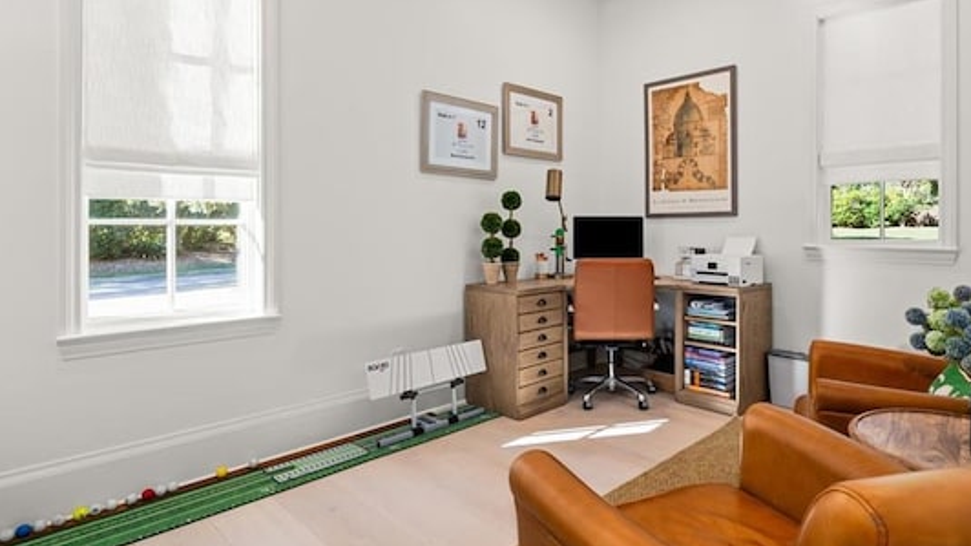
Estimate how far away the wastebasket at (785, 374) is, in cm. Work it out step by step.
Edges: (788, 350), (788, 407)
Physical span ≈ 36.7 cm
Span in pixels = 407 − 350 = 57 px
Focal length ≈ 550 px
Depth = focal length × physical span / span in pixels = 550 × 36.7 / 57 = 354.1 cm
